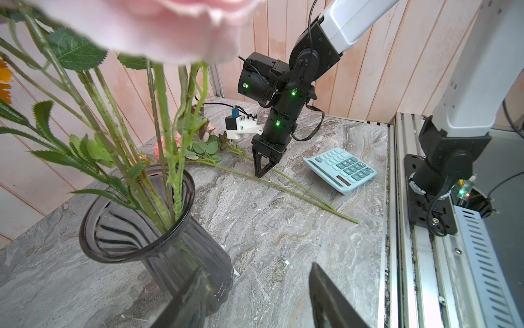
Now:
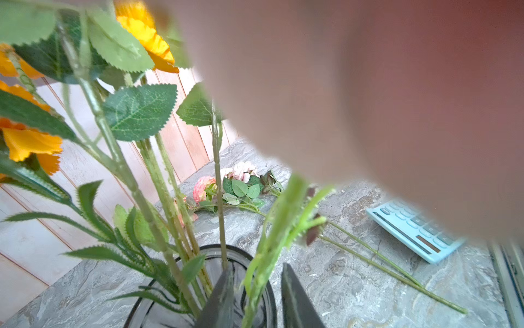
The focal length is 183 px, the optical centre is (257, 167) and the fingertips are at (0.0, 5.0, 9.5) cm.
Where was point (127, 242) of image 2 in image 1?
[82, 158]
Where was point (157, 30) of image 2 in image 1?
out of view
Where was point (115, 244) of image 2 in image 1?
[70, 156]
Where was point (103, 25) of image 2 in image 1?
out of view
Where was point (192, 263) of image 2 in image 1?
[135, 168]
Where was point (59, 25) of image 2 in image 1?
out of view
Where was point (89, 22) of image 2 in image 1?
out of view
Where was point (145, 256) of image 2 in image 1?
[98, 168]
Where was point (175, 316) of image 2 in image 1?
[128, 210]
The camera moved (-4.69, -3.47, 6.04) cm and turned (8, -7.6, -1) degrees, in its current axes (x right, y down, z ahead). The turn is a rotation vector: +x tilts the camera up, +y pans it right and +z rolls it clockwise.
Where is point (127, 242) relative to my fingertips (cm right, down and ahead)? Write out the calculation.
Match in image 1: (82, 158)
Lens distortion: small
With the camera's turn undone = (82, 158) rotated by (-8, 7.6, 1) degrees = (123, 181)
Disparity in y = 181 - 242 = -61 px
Pixels from centre = 181 - 167 = 14 px
Depth = (focal length · move down - pixels from centre · move ahead) / disparity = (183 · (-3.47) - 14 · 6.04) / (-61) = (-635.01 - 84.56) / (-61) = -719.57 / (-61) = 11.8 cm
Right of the camera ≈ -8.4 cm
Down from the camera ≈ 4.5 cm
Offset = (right, down, depth) - fingertips = (-8.4, 4.5, 11.8) - (0.0, 5.0, 9.5) = (-8.4, -0.5, 2.3) cm
Between the fingers? no
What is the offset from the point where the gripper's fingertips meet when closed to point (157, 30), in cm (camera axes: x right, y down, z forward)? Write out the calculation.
Match in image 1: out of view, so can't triangulate
Depth ≈ 12.4 cm
Right of the camera ≈ -6.8 cm
Down from the camera ≈ -8.7 cm
Offset = (right, down, depth) - fingertips = (-6.8, -8.7, 12.4) - (0.0, 5.0, 9.5) = (-6.8, -13.7, 2.9) cm
Between the fingers? no
